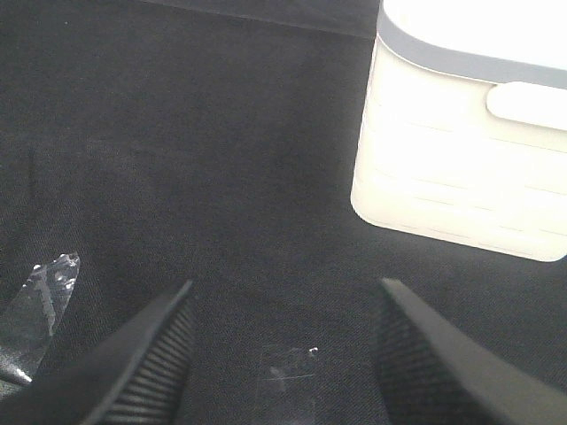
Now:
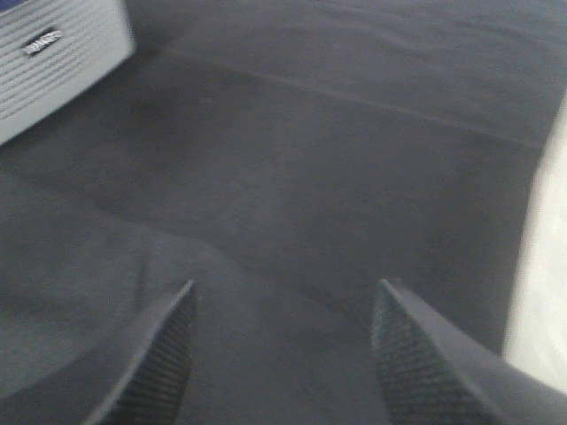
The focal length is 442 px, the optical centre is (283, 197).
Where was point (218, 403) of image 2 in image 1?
[138, 251]
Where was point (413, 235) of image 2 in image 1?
[279, 112]
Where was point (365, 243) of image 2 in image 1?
[242, 123]
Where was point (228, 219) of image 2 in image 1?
[115, 122]
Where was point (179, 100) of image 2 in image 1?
[41, 33]
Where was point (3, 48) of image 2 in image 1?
out of view
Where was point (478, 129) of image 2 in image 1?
[319, 32]
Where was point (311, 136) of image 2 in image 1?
[179, 50]
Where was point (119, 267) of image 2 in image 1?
[14, 173]
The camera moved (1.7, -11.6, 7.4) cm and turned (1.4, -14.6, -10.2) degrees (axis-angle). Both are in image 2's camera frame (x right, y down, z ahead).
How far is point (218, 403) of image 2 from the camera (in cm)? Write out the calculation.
In image 1: (138, 251)
Lens distortion: small
With the camera's turn undone = (138, 251) rotated by (-1.4, 14.6, 10.2) degrees = (247, 243)
Shift in y = 243 − 403 = -160 px
Pixels from centre = 243 − 197 = 46 px
Depth = (focal length × move down − pixels from centre × move ahead) / shift = (442 × (-11.6) − 46 × 7.4) / (-160) = (-5127.2 − 340.4) / (-160) = -5467.6 / (-160) = 34.2 cm
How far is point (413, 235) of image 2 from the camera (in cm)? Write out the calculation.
In image 1: (279, 112)
Lens distortion: small
With the camera's turn undone = (279, 112) rotated by (-1.4, 14.6, 10.2) degrees = (408, 131)
Shift in y = 131 − 235 = -104 px
Pixels from centre = 131 − 197 = -66 px
Depth = (focal length × move down − pixels from centre × move ahead) / shift = (442 × (-11.6) − (-66) × 7.4) / (-104) = (-5127.2 − (-488.4)) / (-104) = -4638.8 / (-104) = 44.6 cm
